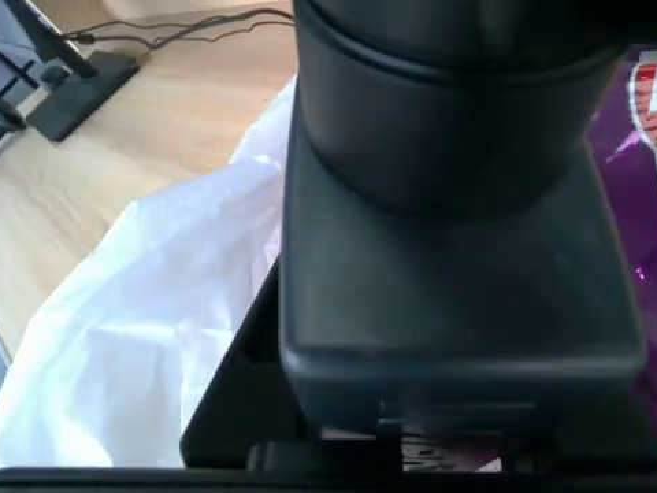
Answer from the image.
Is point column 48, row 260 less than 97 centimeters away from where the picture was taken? Yes
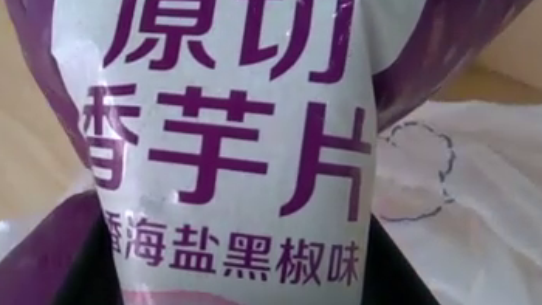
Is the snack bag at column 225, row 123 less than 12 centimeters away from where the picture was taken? Yes
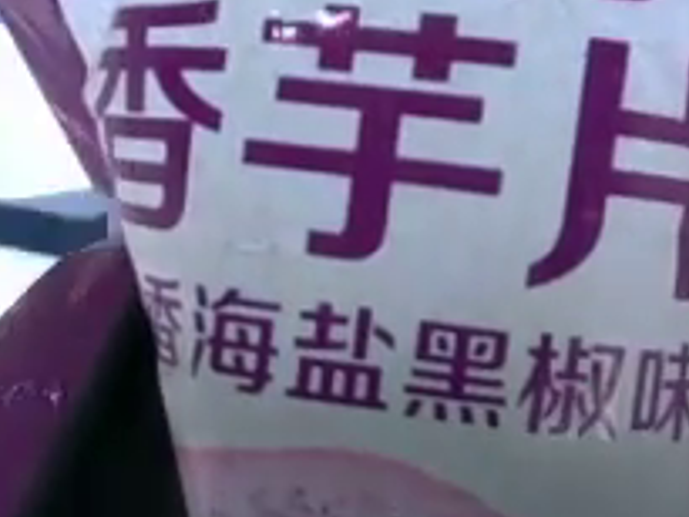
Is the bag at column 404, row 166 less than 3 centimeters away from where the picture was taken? No
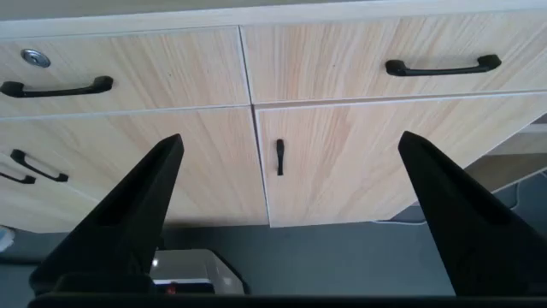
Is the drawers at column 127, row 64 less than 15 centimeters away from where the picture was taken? No
